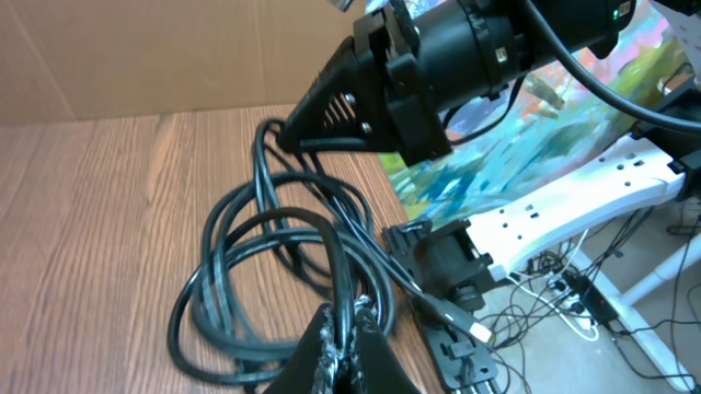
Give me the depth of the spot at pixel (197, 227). about 56.8 centimeters
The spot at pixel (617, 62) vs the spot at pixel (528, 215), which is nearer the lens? the spot at pixel (528, 215)
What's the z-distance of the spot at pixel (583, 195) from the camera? about 34.8 centimeters
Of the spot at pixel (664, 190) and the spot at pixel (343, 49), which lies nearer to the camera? the spot at pixel (343, 49)
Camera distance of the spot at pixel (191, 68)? about 70.4 centimeters
